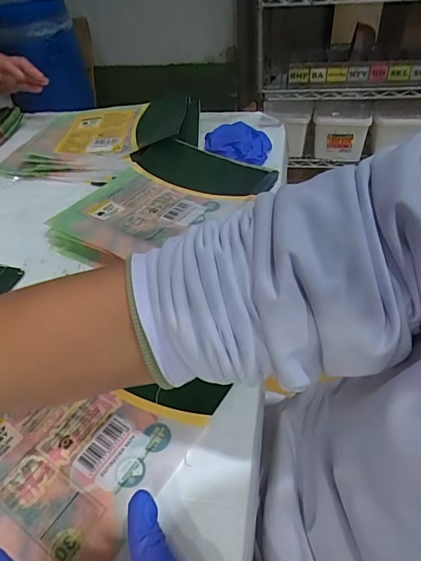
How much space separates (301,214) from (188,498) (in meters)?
0.202

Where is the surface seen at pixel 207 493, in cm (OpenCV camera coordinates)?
(-0.2, 14.4, 28.2)

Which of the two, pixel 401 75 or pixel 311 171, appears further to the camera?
pixel 311 171

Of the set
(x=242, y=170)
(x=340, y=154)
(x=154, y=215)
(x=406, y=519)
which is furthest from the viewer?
(x=340, y=154)

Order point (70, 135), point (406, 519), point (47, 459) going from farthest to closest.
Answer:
point (70, 135), point (47, 459), point (406, 519)

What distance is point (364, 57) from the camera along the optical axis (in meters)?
1.262

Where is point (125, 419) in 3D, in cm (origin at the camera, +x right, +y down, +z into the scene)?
(-6.6, 10.8, 32.4)

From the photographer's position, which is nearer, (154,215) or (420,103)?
(154,215)

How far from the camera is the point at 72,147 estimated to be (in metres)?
0.652

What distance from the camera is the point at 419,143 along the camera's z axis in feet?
0.678

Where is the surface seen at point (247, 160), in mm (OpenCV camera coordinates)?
(50, -163, 569)

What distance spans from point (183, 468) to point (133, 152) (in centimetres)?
44.7

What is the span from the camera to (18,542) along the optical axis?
0.886ft

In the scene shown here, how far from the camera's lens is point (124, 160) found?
1.953 feet

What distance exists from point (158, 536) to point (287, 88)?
138.2 centimetres

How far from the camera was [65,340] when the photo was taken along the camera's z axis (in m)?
0.240

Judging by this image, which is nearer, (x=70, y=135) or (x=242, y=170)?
(x=242, y=170)

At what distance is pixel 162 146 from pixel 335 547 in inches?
19.40

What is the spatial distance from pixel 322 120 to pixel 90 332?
140.2 cm

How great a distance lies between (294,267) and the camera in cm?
20.0

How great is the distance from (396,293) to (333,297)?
3.1 cm

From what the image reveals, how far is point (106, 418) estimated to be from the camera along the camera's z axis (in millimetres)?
326

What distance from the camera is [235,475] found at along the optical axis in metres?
0.289
